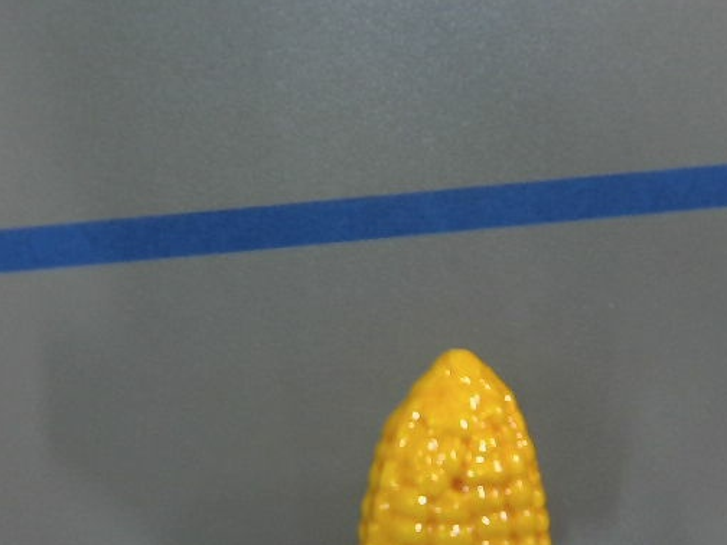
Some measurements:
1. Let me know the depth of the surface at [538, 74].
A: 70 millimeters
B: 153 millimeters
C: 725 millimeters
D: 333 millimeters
B
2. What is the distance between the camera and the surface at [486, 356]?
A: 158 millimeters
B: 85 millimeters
A
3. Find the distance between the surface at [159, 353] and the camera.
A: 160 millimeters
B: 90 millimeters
A
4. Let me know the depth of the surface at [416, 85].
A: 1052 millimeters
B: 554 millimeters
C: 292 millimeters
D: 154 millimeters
D
